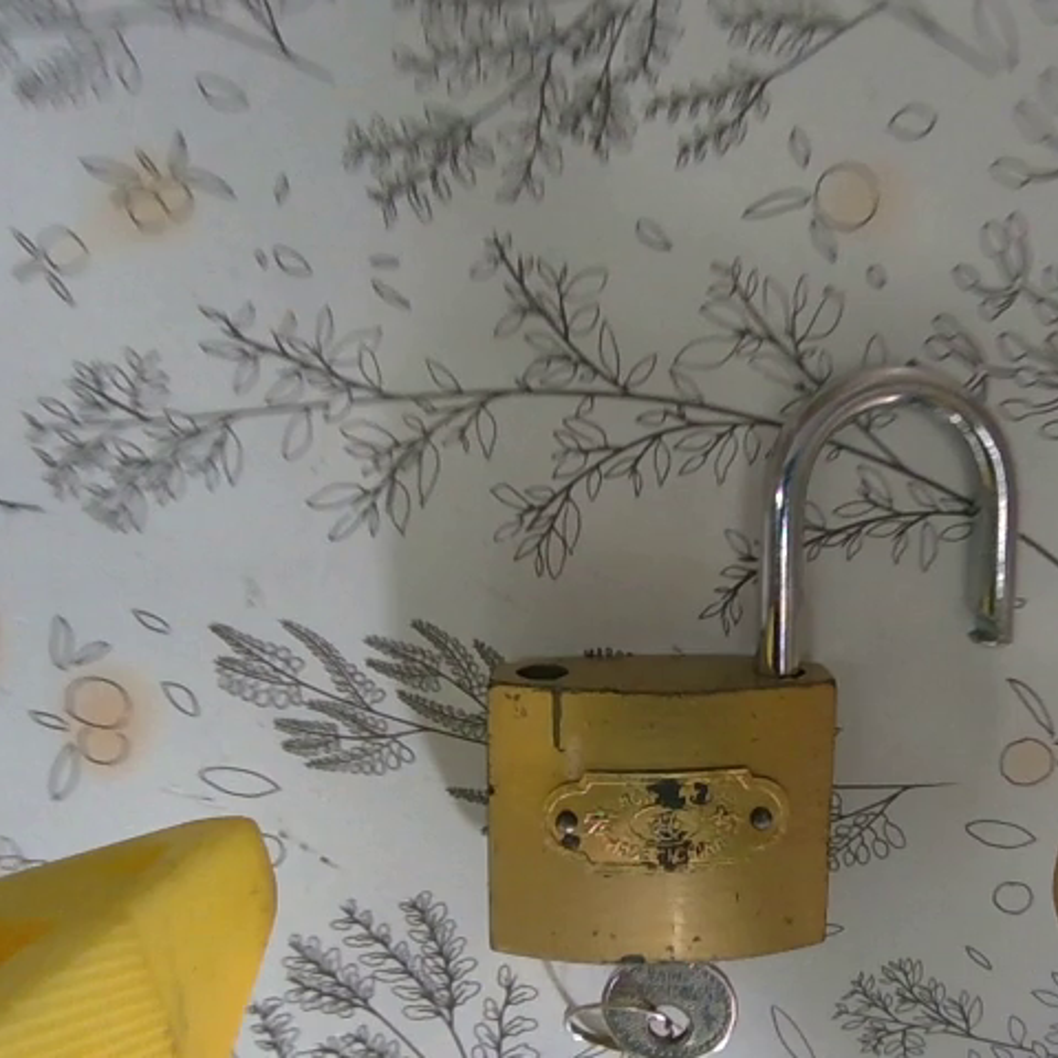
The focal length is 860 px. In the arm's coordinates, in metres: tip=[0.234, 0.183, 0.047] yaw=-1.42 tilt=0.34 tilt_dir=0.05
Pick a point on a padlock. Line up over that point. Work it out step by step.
Padlock: pixel (664, 781)
Spot straight below the gripper: (657, 787)
Gap right in the image ≈ 0.000 m
Gap up in the image ≈ 0.001 m
Image right, in the arm's axes = (cos(yaw), sin(yaw)) = (cos(-1.42), sin(-1.42)) = (0.150, -0.989)
Image up, in the arm's axes = (-sin(yaw), cos(yaw)) = (0.989, 0.150)
Move = gap right × image right + gap up × image up = 0.000 × (0.150, -0.989) + 0.001 × (0.989, 0.150) = (0.001, 0.000) m
Goal = tip + move = (0.234, 0.183) + (0.001, 0.000) = (0.235, 0.183) m
Distance to move = √(0.001² + 0.000²) = 0.001 m
Lined up to begin with (within 0.02 m)? 0.001 < 0.02, so yes
